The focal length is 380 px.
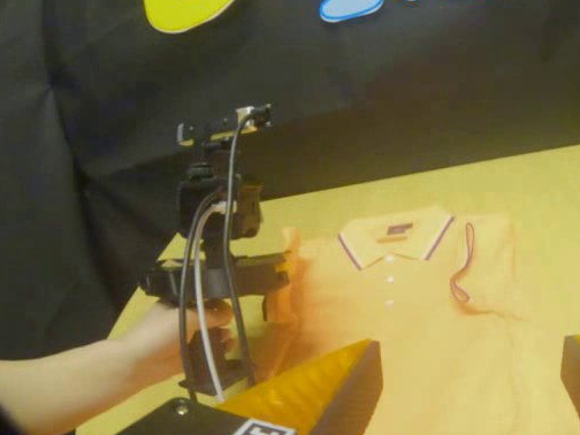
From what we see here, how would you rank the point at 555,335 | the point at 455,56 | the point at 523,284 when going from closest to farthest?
1. the point at 555,335
2. the point at 523,284
3. the point at 455,56

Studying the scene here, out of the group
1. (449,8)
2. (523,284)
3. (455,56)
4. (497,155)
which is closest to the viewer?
(523,284)

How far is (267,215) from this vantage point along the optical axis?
0.73 m

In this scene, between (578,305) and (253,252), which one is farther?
(253,252)

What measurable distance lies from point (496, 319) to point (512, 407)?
0.12m

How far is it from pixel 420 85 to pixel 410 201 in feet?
0.74

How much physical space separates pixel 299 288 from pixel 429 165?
1.183ft

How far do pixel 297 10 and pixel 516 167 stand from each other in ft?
1.65

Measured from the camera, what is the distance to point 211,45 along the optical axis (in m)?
0.62

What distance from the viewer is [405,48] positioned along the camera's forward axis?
1.695 ft

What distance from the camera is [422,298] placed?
40.0 cm

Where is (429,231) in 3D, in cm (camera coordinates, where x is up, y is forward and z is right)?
(-2.4, 48.5, 19.3)

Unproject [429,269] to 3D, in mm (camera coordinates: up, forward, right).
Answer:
(-76, 432, 171)

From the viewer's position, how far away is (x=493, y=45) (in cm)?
46.4

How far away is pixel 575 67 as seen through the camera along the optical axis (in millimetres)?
433

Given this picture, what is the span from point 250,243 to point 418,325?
36.6cm

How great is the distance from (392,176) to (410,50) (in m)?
0.27

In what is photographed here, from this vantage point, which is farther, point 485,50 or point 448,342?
point 485,50

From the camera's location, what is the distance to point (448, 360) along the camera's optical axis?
31.8 centimetres

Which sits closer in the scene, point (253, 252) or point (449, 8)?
point (449, 8)

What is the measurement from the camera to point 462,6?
17.34 inches

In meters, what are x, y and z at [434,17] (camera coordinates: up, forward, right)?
(0.357, 0.468, 0.192)

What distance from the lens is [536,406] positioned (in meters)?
0.23
